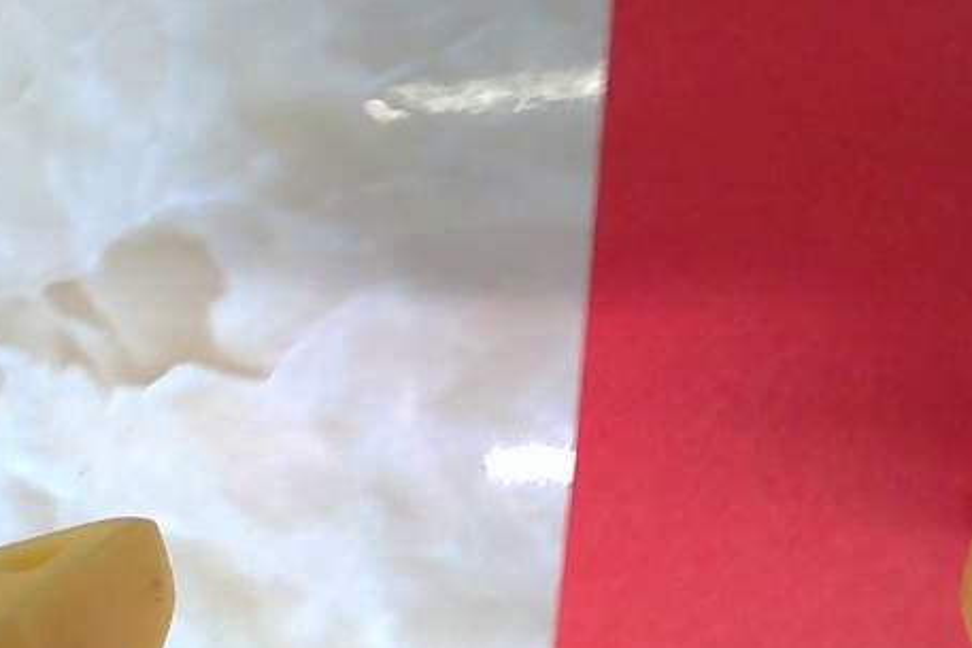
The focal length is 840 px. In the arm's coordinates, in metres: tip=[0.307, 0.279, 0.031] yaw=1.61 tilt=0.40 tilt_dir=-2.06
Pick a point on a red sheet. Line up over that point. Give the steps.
Red sheet: pixel (919, 275)
Where the gripper would land: (625, 464)
Error right in the image: about 0.034 m
Error up in the image: about 0.031 m
Image right, in the arm's axes = (cos(yaw), sin(yaw)) = (cos(1.61), sin(1.61)) = (-0.039, 0.999)
Image up, in the arm's axes = (-sin(yaw), cos(yaw)) = (-0.999, -0.039)
Move = error right * image right + error up * image up = 0.034 * (-0.039, 0.999) + 0.031 * (-0.999, -0.039) = (-0.032, 0.033) m
New position = tip + move = (0.307, 0.279) + (-0.032, 0.033) = (0.275, 0.312) m
Length of the move = sqrt((-0.032)^2 + 0.033^2) = 0.046 m
Already lined up (within 0.02 m)? 0.046 >= 0.02, so no
